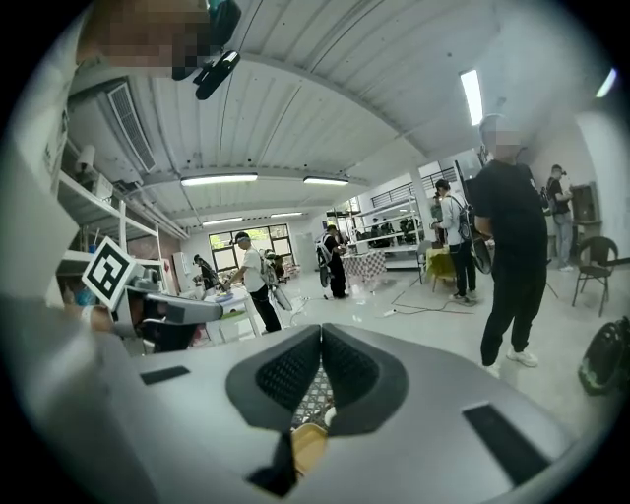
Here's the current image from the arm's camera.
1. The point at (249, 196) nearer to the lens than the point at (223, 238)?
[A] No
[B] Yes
B
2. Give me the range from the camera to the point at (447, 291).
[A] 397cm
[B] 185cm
B
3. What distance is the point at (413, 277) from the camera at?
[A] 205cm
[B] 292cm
B
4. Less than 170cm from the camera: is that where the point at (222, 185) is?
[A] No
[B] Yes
A
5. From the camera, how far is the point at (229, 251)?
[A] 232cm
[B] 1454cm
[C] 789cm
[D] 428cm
D
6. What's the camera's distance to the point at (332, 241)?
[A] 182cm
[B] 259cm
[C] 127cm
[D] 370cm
B
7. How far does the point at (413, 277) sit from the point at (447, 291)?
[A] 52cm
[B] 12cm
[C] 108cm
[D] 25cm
C
